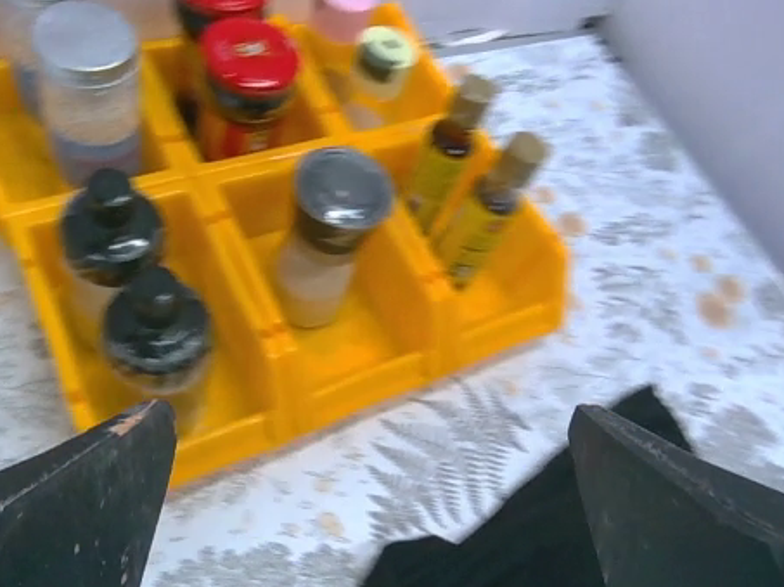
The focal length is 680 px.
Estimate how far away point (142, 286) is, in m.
0.348
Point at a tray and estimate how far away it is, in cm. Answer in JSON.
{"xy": [281, 381], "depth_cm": 41.6}
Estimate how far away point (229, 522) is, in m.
0.432
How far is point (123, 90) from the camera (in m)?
0.404
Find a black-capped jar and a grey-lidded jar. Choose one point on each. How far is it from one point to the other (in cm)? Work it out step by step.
Black-capped jar: pixel (158, 338), depth ≈ 35.1 cm
Grey-lidded jar: pixel (85, 44), depth ≈ 38.2 cm
Difference across the image ≈ 17.5 cm
Depth difference = 38.2 - 35.1 = 3.1 cm
Straight-line distance = √(difference across the image² + depth difference²) = √(17.5² + 3.1²) = 17.8 cm
